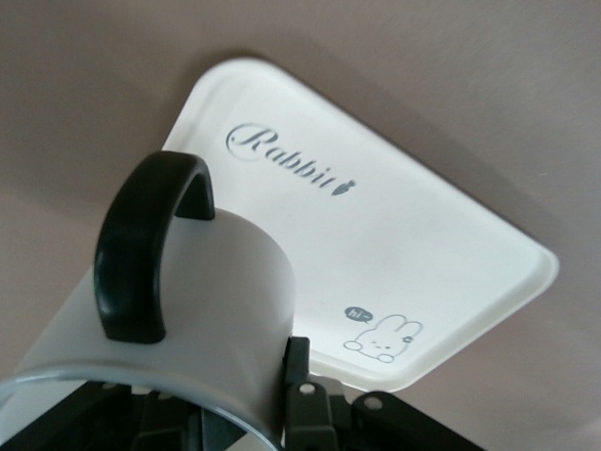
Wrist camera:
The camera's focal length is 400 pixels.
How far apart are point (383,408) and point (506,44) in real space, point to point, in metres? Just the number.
0.206
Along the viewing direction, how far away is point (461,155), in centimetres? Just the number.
25.6
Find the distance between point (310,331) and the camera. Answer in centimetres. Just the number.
35.4
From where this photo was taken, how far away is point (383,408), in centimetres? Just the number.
10.8
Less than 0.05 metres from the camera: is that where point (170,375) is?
no
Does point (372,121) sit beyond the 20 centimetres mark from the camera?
yes
